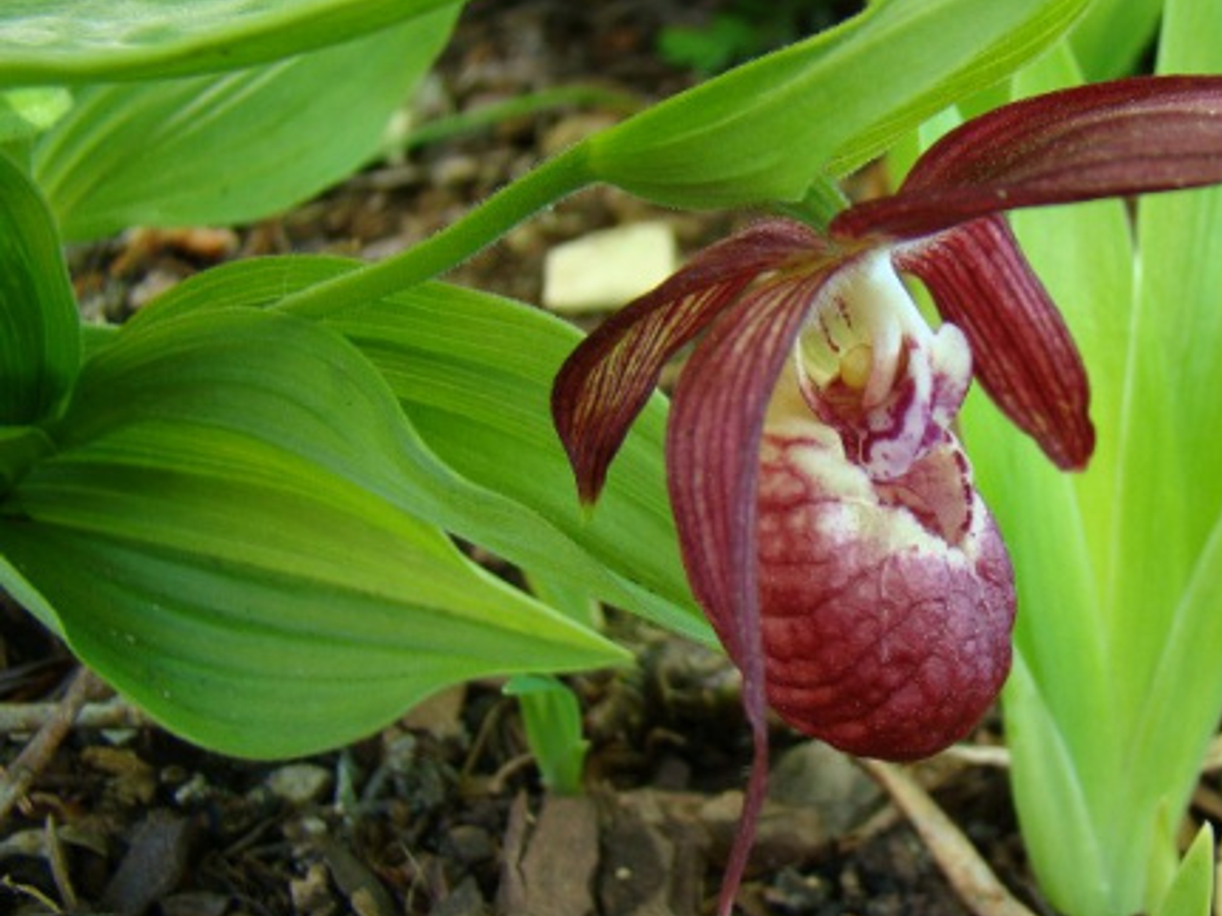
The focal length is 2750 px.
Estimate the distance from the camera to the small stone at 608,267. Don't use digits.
forty-three centimetres
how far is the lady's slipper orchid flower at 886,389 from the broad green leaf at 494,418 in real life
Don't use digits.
four centimetres
